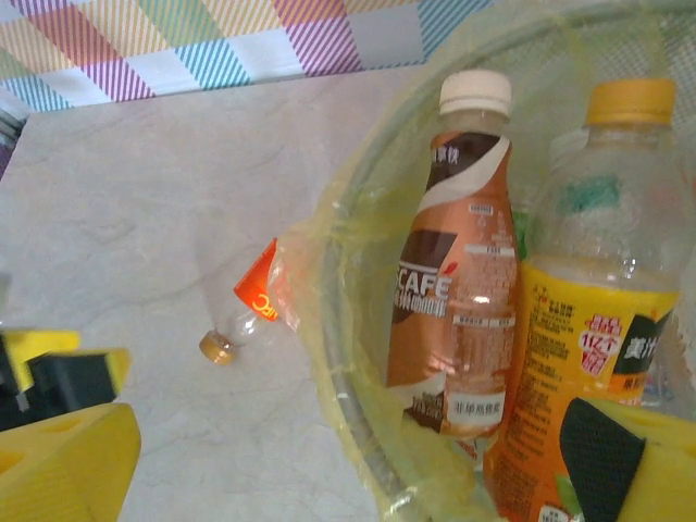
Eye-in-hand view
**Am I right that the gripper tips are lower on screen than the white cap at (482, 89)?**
Yes.

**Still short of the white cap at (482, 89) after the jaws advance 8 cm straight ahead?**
Yes.

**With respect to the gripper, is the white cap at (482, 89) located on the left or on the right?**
Right.

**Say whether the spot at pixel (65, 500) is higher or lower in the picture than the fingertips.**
Lower.

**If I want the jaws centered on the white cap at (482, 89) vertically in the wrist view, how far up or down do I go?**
5.8 cm up.

